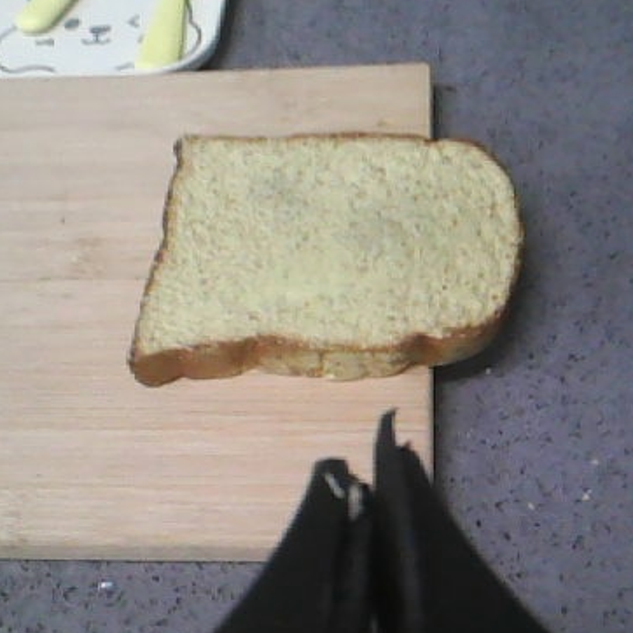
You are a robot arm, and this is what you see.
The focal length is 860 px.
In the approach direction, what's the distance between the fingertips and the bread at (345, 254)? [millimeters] It's 211 millimeters.
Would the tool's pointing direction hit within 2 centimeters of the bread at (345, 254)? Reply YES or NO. NO
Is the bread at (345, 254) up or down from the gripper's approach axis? Shift down.
